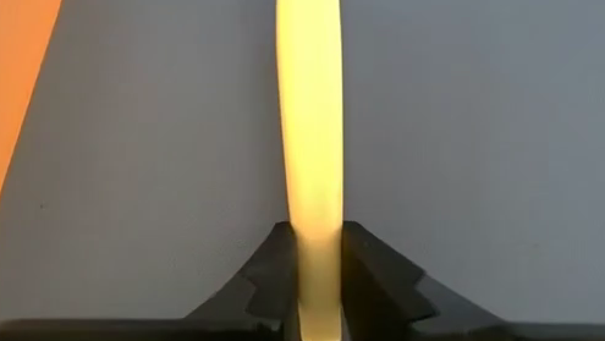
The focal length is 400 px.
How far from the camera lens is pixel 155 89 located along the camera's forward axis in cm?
10.8

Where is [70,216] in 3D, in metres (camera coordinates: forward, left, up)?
(0.099, 0.061, -0.012)

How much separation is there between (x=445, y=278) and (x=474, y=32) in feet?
0.227

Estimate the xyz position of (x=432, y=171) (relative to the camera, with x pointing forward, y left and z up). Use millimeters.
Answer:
(106, -34, 0)

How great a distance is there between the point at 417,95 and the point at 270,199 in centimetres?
4.9

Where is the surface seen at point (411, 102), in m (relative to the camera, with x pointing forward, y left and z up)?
(0.110, -0.030, 0.019)

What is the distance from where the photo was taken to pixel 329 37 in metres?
0.088

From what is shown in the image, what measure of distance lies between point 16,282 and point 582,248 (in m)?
0.144

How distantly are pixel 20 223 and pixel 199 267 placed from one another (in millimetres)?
49

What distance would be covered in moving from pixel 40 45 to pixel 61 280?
65 mm

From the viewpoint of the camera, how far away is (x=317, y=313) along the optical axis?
9.5cm

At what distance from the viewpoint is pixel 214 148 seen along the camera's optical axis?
0.344 feet

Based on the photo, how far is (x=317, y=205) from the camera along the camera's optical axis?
0.090 m

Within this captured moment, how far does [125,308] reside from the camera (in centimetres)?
9.5

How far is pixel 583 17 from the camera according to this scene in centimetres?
11.8

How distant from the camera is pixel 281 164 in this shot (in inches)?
4.13

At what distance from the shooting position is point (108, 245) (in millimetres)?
98

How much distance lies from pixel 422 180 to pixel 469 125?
2.1 centimetres
